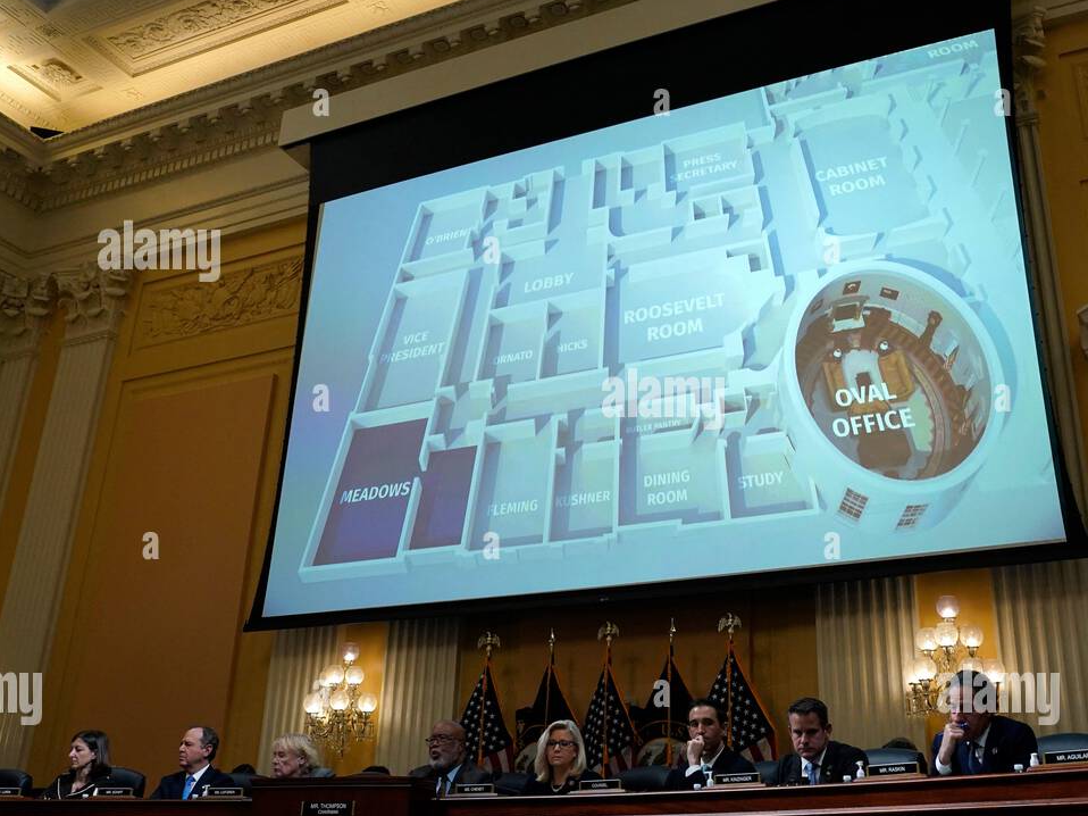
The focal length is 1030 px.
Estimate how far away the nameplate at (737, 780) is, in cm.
358.0
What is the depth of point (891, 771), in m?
3.326
